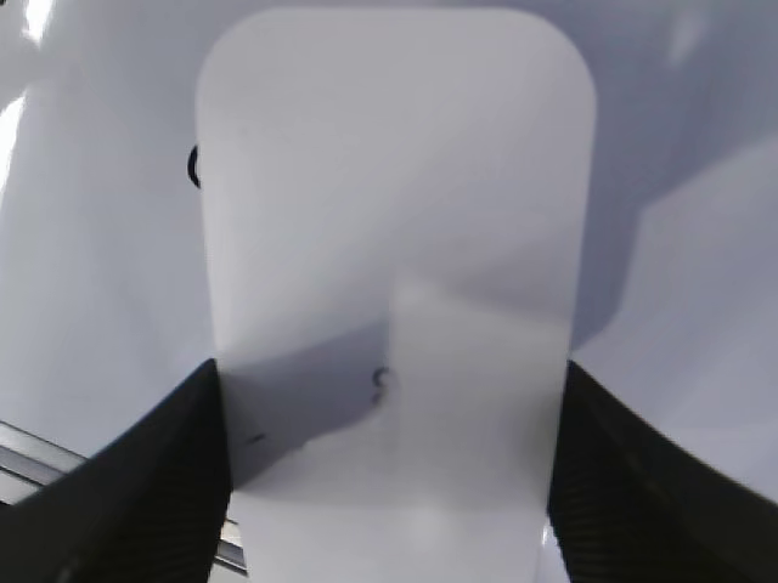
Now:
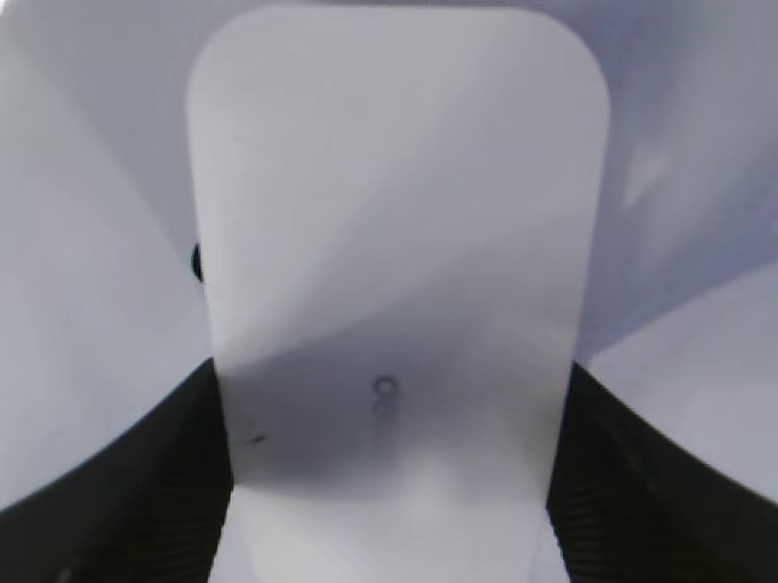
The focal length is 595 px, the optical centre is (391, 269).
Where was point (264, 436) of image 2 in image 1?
moved
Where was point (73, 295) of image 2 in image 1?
[85, 217]
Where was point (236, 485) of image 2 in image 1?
moved
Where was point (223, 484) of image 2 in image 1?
on the gripper
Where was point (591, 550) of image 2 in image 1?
on the gripper
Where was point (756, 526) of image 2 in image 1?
on the gripper
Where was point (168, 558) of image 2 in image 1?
on the gripper
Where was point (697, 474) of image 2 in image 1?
on the gripper
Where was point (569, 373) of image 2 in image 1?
on the gripper
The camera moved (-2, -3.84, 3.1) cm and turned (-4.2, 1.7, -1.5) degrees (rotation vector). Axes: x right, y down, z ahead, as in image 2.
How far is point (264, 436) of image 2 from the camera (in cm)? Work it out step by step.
In image 1: it moved, so can't triangulate
Estimated depth ≈ 10.7 cm
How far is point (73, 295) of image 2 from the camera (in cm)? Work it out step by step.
In image 1: (85, 217)
Lens distortion: small
Without the rotation = (85, 217) rotated by (4.2, -1.7, 1.5) degrees = (61, 163)
Shift in y = 163 − 295 = -132 px
Pixels from centre = 163 − 269 = -106 px
Depth = (focal length × move down − pixels from centre × move ahead) ÷ shift = (595 × (-3.84) − (-106) × 3.1) ÷ (-132) = (-2284.8 − (-328.6)) ÷ (-132) = -1956.2 ÷ (-132) = 14.8 cm
